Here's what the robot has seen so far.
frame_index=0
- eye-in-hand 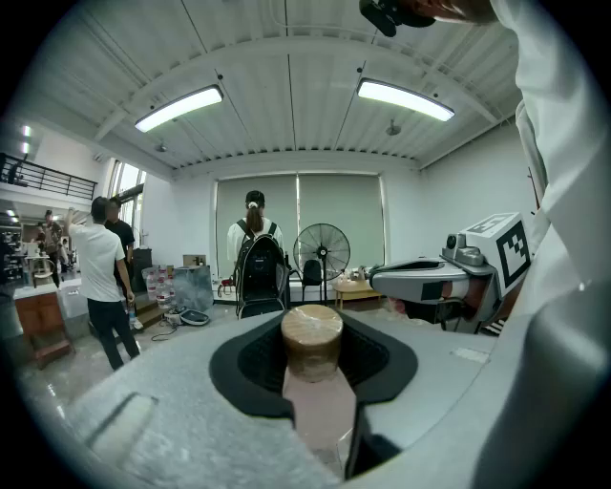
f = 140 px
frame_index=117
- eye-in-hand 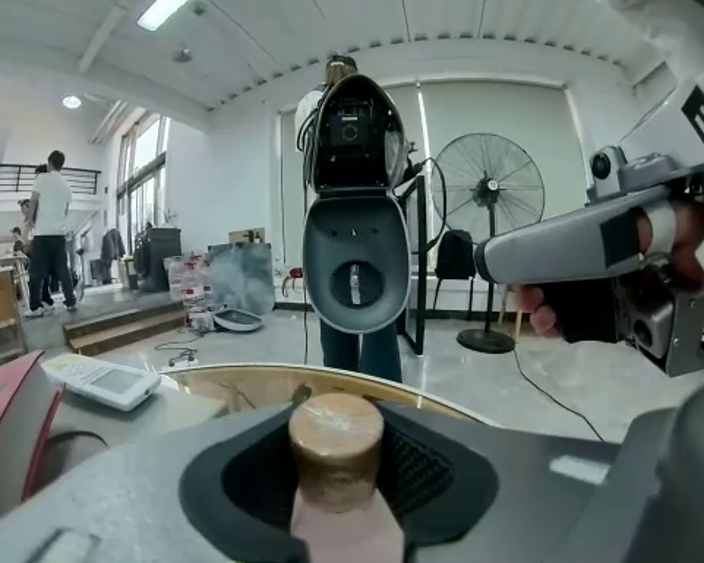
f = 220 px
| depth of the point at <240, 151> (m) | 2.41 |
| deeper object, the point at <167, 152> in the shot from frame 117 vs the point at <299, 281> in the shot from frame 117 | point at <167, 152> in the shot from frame 117 |
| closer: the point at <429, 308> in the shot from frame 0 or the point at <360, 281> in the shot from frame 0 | point at <429, 308> in the shot from frame 0 |
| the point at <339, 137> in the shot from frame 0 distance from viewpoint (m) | 2.08 |
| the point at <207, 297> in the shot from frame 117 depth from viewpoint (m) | 2.16 |
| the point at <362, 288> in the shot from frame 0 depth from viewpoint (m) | 2.16 |
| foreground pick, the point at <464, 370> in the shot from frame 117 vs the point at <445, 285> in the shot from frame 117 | point at <464, 370> in the shot from frame 117 |
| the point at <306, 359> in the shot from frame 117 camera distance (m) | 1.25 |
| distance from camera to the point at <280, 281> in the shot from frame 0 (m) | 0.99 |
